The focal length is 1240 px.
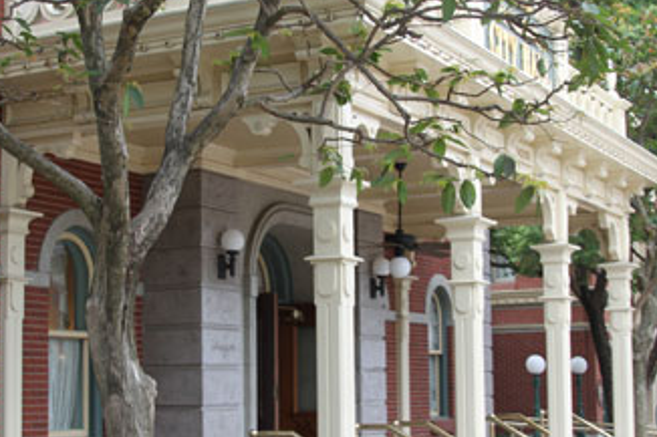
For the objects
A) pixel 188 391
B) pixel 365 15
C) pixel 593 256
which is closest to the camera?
pixel 365 15

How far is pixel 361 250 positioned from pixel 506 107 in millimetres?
4650

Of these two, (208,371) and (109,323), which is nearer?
(109,323)

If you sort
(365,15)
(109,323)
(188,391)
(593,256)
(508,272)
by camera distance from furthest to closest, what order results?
(508,272) → (593,256) → (188,391) → (365,15) → (109,323)

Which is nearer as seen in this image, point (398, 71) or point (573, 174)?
point (398, 71)

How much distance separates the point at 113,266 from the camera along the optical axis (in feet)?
22.5

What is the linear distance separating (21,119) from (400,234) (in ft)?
17.9

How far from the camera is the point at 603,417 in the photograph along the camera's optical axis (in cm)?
2968

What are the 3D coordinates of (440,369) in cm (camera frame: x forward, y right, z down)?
(1939, 174, 236)

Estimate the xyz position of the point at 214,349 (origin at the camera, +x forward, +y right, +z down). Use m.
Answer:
(12.80, -1.18, 1.36)

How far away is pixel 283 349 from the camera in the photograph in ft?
52.6

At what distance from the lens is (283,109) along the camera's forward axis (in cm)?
973

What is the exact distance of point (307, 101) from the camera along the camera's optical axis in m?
9.53

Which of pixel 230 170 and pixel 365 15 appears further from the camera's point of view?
pixel 230 170

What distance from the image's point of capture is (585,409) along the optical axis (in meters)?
30.9

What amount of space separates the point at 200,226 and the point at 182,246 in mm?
292

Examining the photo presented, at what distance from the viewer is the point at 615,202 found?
53.6ft

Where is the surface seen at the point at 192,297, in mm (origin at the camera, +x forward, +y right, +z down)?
(12665, -1399, 808)

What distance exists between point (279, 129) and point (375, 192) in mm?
4465

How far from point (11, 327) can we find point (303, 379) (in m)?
6.14

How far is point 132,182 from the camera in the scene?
13.1m

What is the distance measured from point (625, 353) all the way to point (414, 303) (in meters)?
3.33

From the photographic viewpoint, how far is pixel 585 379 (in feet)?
103
